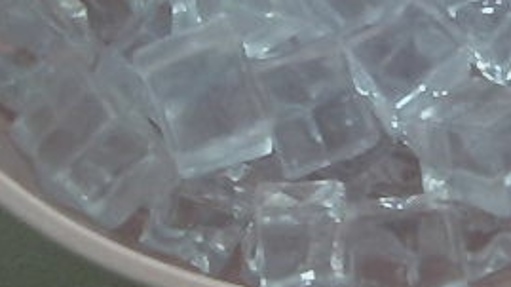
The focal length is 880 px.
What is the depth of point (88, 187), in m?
0.172
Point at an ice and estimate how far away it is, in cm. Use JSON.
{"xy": [206, 107], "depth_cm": 18.4}
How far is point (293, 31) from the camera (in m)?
0.201
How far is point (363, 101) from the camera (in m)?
0.192
